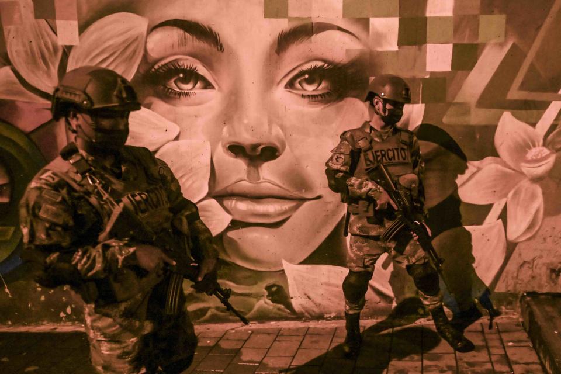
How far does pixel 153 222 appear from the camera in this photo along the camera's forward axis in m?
2.67

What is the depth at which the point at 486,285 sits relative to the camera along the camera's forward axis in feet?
15.6

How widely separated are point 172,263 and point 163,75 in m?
2.63

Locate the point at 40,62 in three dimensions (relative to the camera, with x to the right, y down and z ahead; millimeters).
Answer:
(-2165, -1123, 4867)

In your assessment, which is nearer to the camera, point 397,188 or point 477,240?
point 397,188

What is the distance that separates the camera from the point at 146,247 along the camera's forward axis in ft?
8.36

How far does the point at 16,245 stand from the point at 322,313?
2.93 m

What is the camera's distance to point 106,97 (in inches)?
97.1

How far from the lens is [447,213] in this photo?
4719 millimetres

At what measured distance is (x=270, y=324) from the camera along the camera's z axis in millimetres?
4973

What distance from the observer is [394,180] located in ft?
13.3

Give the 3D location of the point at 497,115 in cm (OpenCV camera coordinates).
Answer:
(184, -60, 459)

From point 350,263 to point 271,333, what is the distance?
1.07 metres

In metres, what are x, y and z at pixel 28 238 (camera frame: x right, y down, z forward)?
(-1.10, 0.23, 2.37)

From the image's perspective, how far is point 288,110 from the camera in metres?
4.76

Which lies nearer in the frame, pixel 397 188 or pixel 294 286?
pixel 397 188

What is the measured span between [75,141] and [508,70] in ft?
11.7

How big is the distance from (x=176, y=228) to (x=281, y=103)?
2.15 meters

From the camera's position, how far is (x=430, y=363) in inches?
158

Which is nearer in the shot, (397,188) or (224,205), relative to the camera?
(397,188)

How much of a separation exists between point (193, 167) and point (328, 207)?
1264 mm
